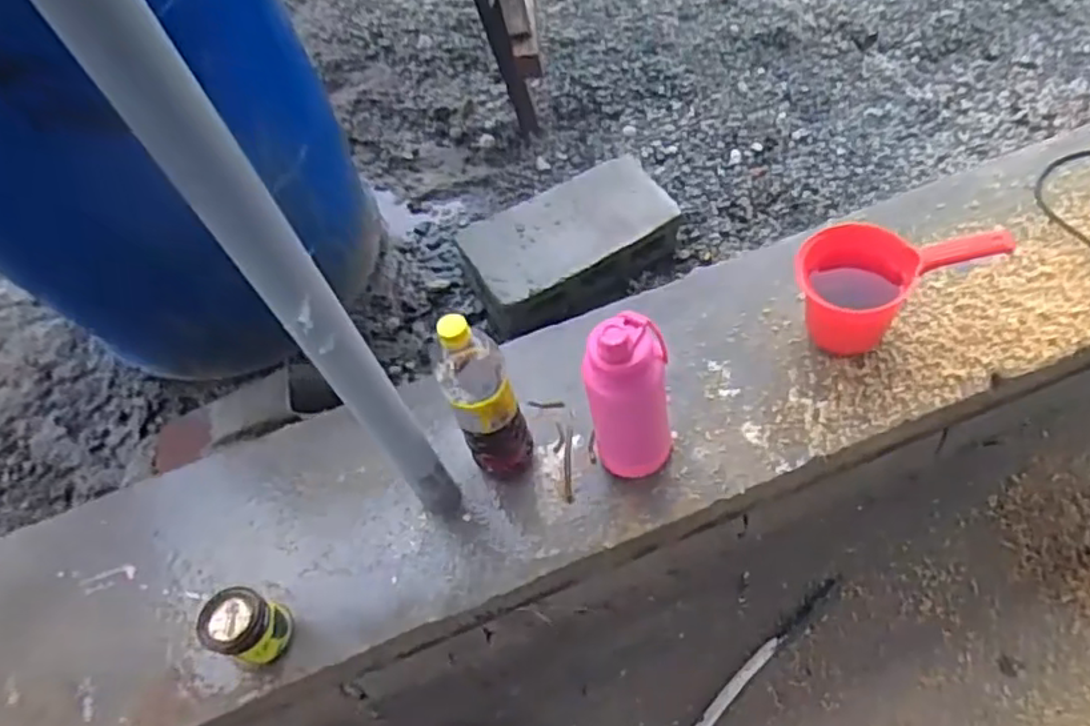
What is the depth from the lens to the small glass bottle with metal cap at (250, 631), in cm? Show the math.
Edges: (203, 607), (290, 644)
Real size parallel to the image plane ≈ 10.7 cm
Size in pixels = √((290 − 203)² + (644 − 607)²) = 95 px
Focal length ≈ 750 px
Depth = focal length × real size ÷ size in pixels = 750 × 10.7 ÷ 95 = 84.5 cm
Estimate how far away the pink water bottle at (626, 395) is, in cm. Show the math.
Edges: (624, 310), (632, 479)
Real size parallel to the image plane ≈ 19.5 cm
Size in pixels = √((632 − 624)² + (479 − 310)²) = 169 px
Depth = focal length × real size ÷ size in pixels = 750 × 19.5 ÷ 169 = 86.5 cm
